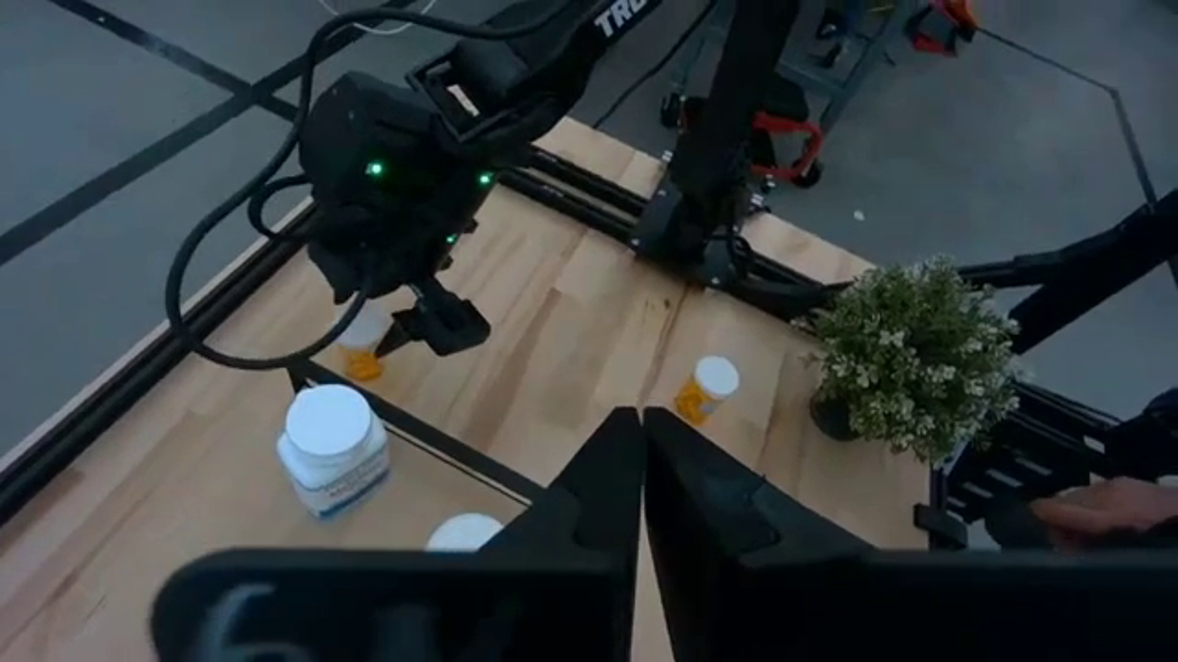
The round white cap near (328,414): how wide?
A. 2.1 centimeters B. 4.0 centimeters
B.
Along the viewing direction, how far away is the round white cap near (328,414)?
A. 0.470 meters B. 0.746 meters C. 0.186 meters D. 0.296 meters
D.
